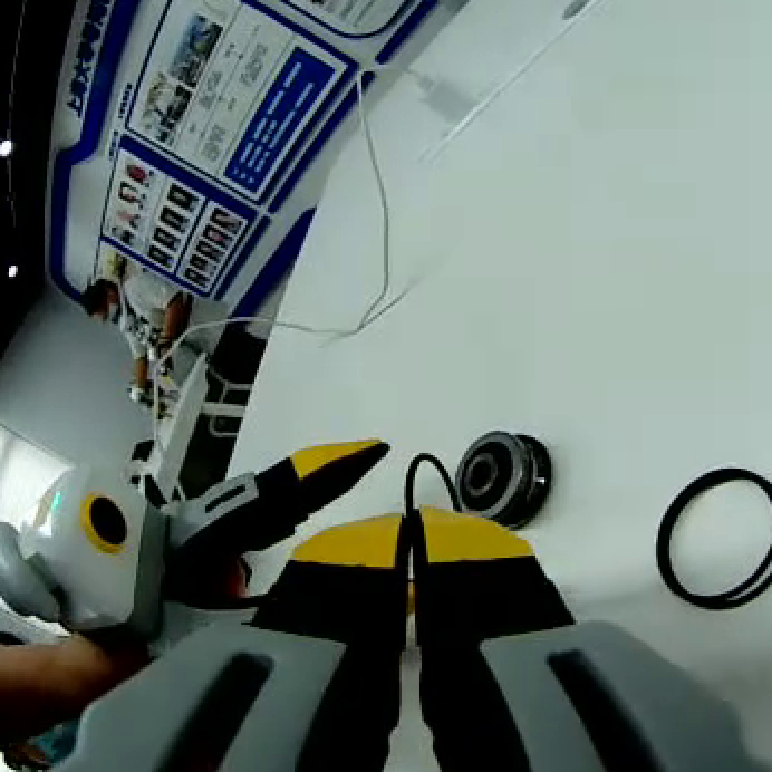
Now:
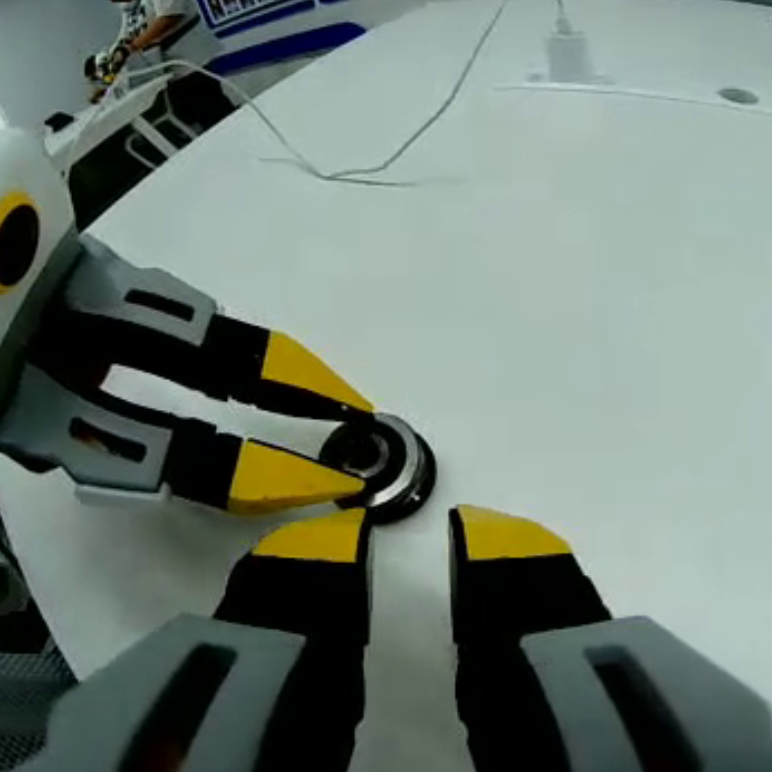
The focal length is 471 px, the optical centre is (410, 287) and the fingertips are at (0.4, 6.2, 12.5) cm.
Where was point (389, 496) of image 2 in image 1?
[506, 501]
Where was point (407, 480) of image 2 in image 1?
[518, 479]
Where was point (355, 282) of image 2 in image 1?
[416, 378]
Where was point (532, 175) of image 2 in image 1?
[480, 203]
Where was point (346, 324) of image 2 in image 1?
[428, 409]
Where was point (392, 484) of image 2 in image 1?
[506, 489]
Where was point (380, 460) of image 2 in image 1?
[492, 474]
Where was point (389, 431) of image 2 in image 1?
[492, 446]
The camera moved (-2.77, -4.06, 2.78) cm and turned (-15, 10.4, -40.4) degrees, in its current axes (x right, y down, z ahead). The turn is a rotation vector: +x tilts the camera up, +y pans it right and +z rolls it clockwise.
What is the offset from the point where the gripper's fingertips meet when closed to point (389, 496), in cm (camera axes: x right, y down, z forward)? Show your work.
Same point in image 1: (506, 501)
Lens distortion: significant, but it mostly cancels in the depth
With the camera's turn undone = (506, 501) rotated by (15, -10.4, 40.4) degrees = (313, 357)
Disparity in y = 357 - 496 = -139 px
Pixels from centre = 357 - 287 = 70 px
Depth = (focal length × move down - pixels from centre × move ahead) / disparity = (471 × (-4.06) - 70 × 2.78) / (-139) = (-1912.26 - 194.6) / (-139) = -2106.86 / (-139) = 15.2 cm
Right of the camera ≈ -0.7 cm
Down from the camera ≈ 7.2 cm
Offset = (right, down, depth) - fingertips = (-0.7, 7.2, 15.2) - (0.4, 6.2, 12.5) = (-1.1, 1.0, 2.7) cm
Is that point where the fingertips would close? no
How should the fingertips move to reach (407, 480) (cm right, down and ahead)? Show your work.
Same point in image 1: (518, 479)
Lens distortion: significant, but it mostly cancels in the depth
With the camera's turn undone = (518, 479) rotated by (15, -10.4, 40.4) degrees = (334, 349)
Disparity in y = 349 - 480 = -131 px
Pixels from centre = 349 - 287 = 62 px
Depth = (focal length × move down - pixels from centre × move ahead) / disparity = (471 × (-4.06) - 62 × 2.78) / (-131) = (-1912.26 - 172.36) / (-131) = -2084.62 / (-131) = 15.9 cm
Right of the camera ≈ -0.1 cm
Down from the camera ≈ 6.9 cm
Offset = (right, down, depth) - fingertips = (-0.1, 6.9, 15.9) - (0.4, 6.2, 12.5) = (-0.5, 0.7, 3.4) cm
Is that point where the fingertips would close? no
